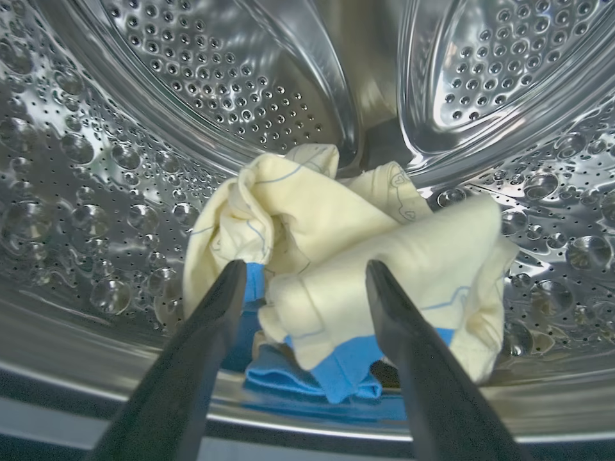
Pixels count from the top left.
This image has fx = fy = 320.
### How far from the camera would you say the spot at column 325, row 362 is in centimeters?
13.8 centimeters

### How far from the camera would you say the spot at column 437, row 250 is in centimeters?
13.0 centimeters

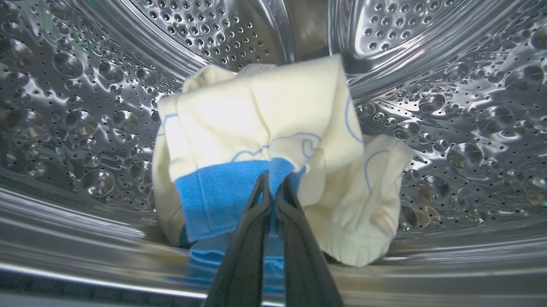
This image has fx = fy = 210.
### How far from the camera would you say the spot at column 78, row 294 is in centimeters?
9.3 centimeters

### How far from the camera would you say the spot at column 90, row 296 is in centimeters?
9.5 centimeters

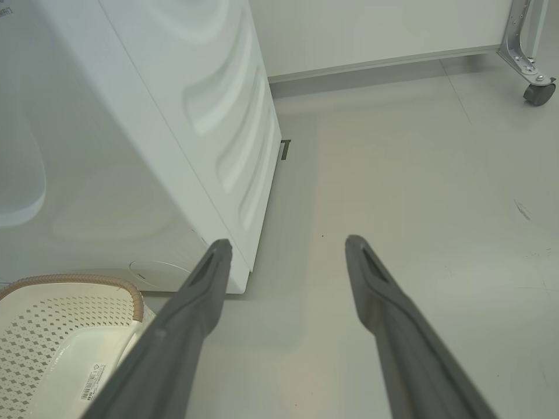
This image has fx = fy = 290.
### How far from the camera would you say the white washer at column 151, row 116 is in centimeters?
26.6 centimeters

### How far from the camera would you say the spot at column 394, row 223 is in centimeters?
52.0 centimeters

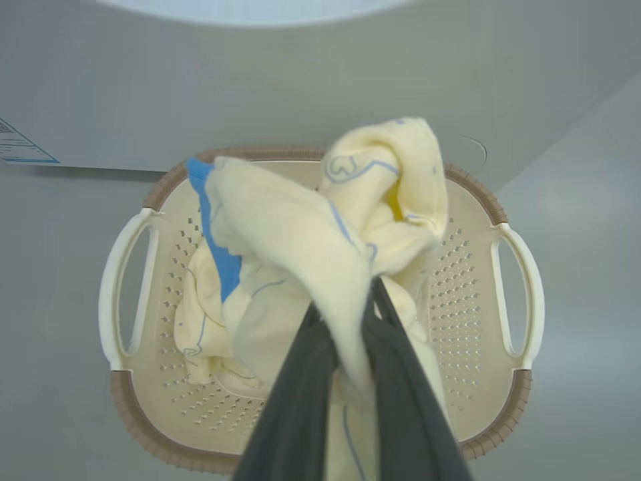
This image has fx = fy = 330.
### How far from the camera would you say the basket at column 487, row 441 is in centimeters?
20.5 centimeters

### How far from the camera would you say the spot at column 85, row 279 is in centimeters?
39.3 centimeters

